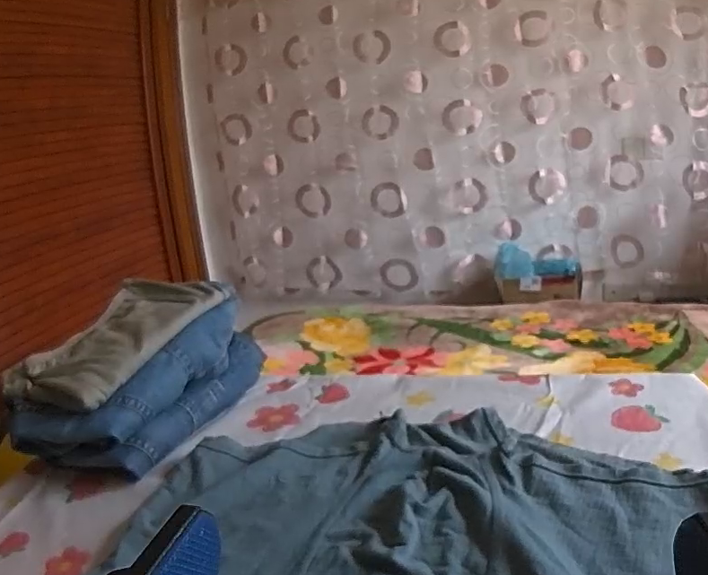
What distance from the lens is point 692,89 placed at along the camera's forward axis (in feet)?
5.68

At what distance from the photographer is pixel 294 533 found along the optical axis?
1.157ft

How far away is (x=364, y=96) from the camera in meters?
2.15

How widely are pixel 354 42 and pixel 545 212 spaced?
3.374ft

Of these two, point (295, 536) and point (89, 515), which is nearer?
point (295, 536)

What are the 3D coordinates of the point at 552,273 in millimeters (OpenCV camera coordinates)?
(741, -63, 1996)

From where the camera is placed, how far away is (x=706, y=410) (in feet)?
1.36

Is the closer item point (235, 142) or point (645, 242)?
point (645, 242)

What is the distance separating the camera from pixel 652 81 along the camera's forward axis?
178.3 cm

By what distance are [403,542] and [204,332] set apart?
32.3 cm

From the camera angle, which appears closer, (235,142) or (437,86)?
(437,86)

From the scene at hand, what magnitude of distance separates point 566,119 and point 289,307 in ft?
4.67

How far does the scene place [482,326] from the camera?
56.88 inches

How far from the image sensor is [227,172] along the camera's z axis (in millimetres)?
2404

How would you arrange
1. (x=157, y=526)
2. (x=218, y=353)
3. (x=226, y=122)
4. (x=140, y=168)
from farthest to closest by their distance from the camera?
(x=226, y=122) > (x=140, y=168) > (x=218, y=353) > (x=157, y=526)

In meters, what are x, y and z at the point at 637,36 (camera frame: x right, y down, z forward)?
(1.021, -0.996, 1.755)

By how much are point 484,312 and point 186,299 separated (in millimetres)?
1101

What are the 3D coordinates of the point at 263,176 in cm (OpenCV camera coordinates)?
(-40.0, -48.4, 236.2)

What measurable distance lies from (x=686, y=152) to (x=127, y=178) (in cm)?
190.3

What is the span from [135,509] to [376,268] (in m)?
1.96

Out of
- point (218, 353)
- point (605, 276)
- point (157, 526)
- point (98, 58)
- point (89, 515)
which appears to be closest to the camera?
point (157, 526)

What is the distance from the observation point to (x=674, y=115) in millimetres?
1785

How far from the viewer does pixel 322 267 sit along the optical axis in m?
2.40
